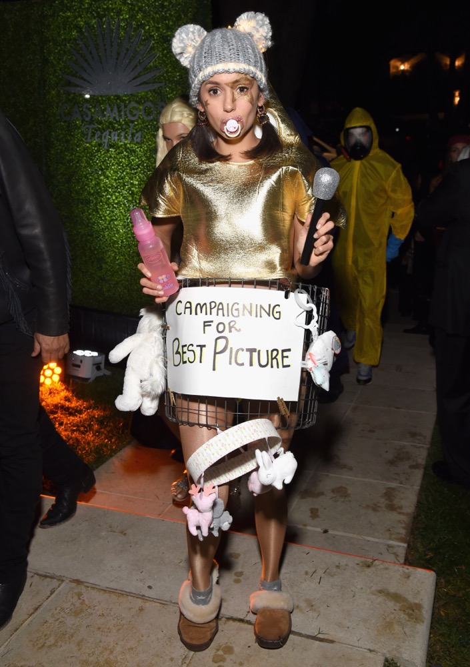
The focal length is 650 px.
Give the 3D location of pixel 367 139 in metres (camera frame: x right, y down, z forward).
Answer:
(1.17, -1.72, 5.75)

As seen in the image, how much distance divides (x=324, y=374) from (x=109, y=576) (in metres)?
1.45

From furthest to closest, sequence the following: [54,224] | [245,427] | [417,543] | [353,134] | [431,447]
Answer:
1. [353,134]
2. [431,447]
3. [417,543]
4. [54,224]
5. [245,427]

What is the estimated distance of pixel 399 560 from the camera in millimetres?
3281

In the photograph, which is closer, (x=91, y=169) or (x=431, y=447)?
(x=431, y=447)

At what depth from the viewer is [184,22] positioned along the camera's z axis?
5297 millimetres

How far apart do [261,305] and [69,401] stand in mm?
3594

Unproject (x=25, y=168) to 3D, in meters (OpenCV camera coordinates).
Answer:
(-0.81, -0.63, 2.49)

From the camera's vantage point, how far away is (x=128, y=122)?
18.8 feet

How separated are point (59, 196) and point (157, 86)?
1.48 m

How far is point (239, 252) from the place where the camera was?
2332 millimetres

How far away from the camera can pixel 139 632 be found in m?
2.55

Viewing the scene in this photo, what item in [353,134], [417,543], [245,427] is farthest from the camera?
[353,134]

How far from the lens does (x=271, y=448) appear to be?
235cm

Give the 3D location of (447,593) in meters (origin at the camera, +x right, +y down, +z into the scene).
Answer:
(0.98, 1.20, 2.99)

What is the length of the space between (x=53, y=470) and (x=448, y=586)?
6.61 feet

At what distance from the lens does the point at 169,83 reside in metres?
5.46

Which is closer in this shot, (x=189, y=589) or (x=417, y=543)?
(x=189, y=589)

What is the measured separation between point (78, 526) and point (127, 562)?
0.44 meters

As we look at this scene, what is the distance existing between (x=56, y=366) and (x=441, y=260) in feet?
11.4

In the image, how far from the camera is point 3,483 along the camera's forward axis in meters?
2.77

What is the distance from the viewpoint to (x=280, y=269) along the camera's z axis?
7.76 ft
